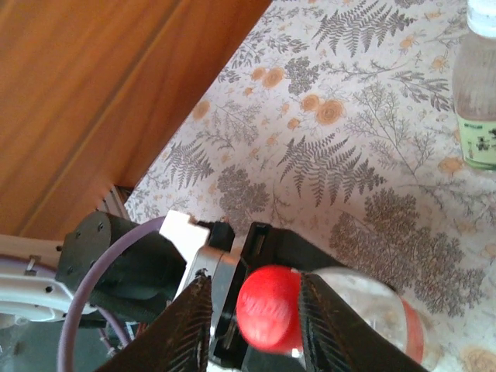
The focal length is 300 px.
Setting something down next to the small round red plastic cap @ [267, 297] but not between the short bottle @ [474, 70] and the small round red plastic cap @ [267, 297], which side of the small round red plastic cap @ [267, 297] should it go, left or right?
A. right B. left
Answer: B
If the small round red plastic cap @ [267, 297] and the short bottle @ [474, 70] were slid sideways until both sat on one line of sight from the camera, which would be hidden behind the other, the short bottle @ [474, 70] or the small round red plastic cap @ [267, 297]?
A. the short bottle B. the small round red plastic cap
Answer: A
Counting the white cap @ [483, 27] and the small round red plastic cap @ [267, 297], how many lie further right in the image than the small round red plastic cap @ [267, 297]: one or none?
A. one B. none
Answer: A
After exchanging the two side halves of this picture, would the left half contain the short bottle @ [474, 70]?
A. yes B. no
Answer: A
